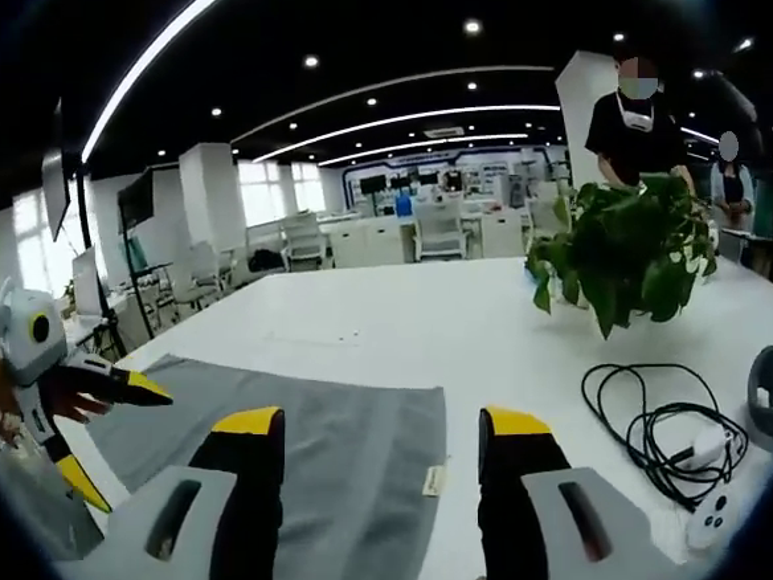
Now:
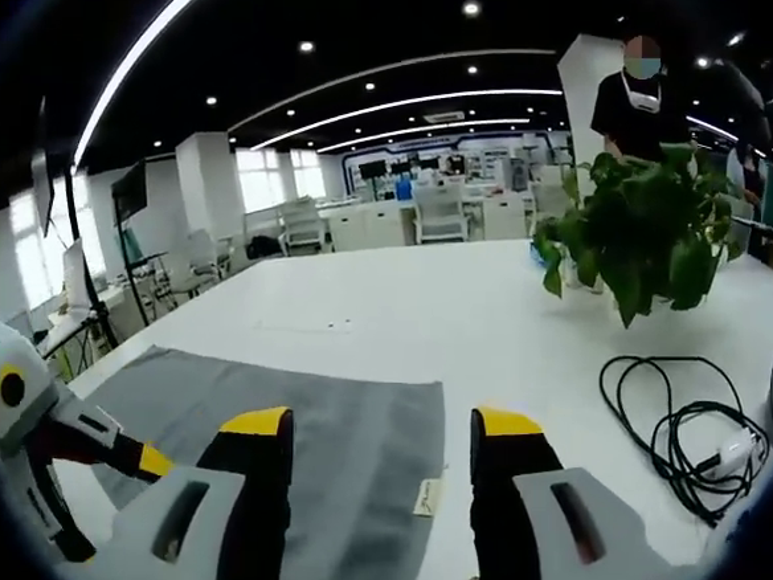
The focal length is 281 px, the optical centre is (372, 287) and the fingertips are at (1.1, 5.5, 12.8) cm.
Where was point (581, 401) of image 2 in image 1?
[565, 403]
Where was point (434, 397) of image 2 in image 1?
[437, 400]
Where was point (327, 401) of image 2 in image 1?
[343, 406]
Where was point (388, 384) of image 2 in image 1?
[395, 390]
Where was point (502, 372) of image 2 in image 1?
[495, 379]
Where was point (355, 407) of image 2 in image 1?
[367, 410]
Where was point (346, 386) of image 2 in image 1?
[358, 391]
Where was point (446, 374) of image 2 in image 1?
[446, 381]
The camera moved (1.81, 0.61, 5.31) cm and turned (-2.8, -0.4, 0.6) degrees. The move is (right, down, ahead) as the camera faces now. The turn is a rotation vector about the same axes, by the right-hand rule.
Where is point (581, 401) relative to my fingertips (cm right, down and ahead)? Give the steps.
Same point in image 1: (565, 403)
Lens distortion: too large to triangulate
Depth by eye: about 23.9 cm
Right of the camera: about 24.3 cm
Down from the camera: about 13.4 cm
From the fingertips = (right, down, depth) - fingertips = (24.3, 13.4, 23.9) - (1.1, 5.5, 12.8) = (23.2, 7.9, 11.1) cm
Would the fingertips close on that exact spot? no
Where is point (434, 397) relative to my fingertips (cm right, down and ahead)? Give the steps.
Same point in image 1: (437, 400)
Lens distortion: too large to triangulate
Depth by eye: about 31.7 cm
Right of the camera: about 7.5 cm
Down from the camera: about 13.4 cm
From the fingertips = (right, down, depth) - fingertips = (7.5, 13.4, 31.7) - (1.1, 5.5, 12.8) = (6.4, 7.9, 18.9) cm
Would the fingertips close on that exact spot? no
